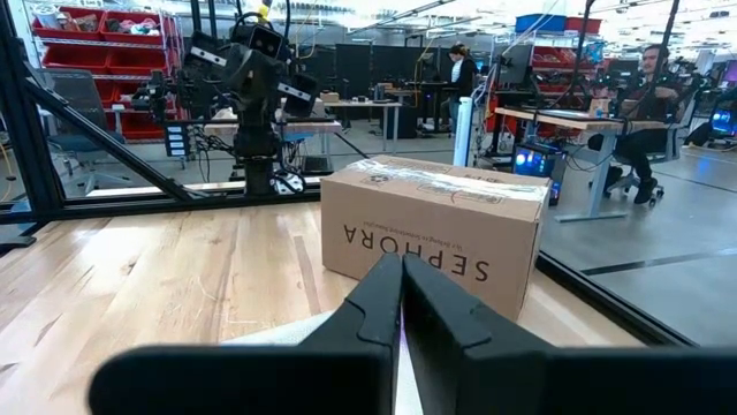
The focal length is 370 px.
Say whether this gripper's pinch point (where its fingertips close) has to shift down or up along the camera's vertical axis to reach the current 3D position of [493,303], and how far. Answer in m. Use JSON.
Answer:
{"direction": "down", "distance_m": 0.084}

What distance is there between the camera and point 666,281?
91.53 inches

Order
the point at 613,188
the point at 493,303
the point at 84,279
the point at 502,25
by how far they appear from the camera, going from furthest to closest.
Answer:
the point at 502,25, the point at 613,188, the point at 84,279, the point at 493,303

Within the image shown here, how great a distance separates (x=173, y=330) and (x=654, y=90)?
153.02 inches

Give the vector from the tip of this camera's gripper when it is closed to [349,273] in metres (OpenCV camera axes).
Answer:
(-0.034, 0.069, 0.370)

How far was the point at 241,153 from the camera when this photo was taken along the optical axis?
0.705 metres

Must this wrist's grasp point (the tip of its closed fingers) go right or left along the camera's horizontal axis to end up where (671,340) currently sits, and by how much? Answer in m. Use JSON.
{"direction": "right", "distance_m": 0.277}

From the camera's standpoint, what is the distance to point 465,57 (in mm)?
4616

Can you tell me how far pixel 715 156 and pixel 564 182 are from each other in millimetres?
2585

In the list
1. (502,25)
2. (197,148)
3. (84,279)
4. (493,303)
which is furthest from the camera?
(502,25)

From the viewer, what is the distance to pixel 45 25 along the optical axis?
383.9 centimetres

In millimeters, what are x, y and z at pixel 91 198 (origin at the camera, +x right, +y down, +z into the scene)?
(-527, -11, 709)

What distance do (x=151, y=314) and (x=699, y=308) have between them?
2.697m

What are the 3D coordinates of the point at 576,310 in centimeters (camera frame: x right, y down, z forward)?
(23.6, 12.0, 42.2)

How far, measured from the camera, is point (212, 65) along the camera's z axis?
53.7cm

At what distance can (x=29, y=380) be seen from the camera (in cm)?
31.8

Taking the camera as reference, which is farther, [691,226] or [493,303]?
[691,226]

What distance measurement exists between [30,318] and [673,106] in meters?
4.203

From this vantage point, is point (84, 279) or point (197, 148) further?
point (197, 148)

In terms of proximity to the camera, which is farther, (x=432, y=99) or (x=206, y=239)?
(x=432, y=99)

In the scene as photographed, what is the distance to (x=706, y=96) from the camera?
4484 millimetres

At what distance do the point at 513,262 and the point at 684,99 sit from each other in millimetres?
4057

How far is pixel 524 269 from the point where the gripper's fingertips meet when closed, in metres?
0.291

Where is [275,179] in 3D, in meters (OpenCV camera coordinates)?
(-0.187, -0.051, 0.759)

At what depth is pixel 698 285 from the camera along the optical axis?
2301 millimetres

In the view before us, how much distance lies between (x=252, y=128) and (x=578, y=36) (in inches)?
162.67

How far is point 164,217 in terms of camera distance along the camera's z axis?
659mm
